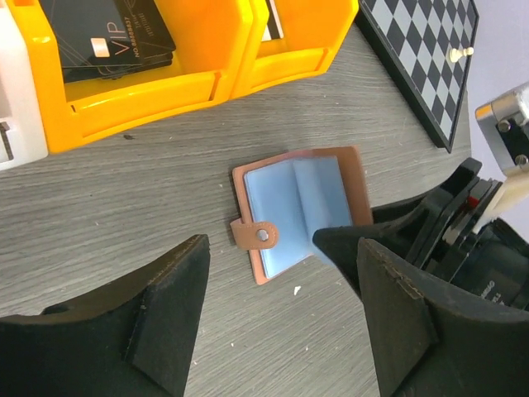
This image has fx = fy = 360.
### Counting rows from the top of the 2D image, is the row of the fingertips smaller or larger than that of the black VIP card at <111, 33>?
Larger

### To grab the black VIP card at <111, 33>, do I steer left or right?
Left

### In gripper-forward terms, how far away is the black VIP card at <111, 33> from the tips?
About 13.7 cm

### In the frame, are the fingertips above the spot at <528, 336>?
Yes

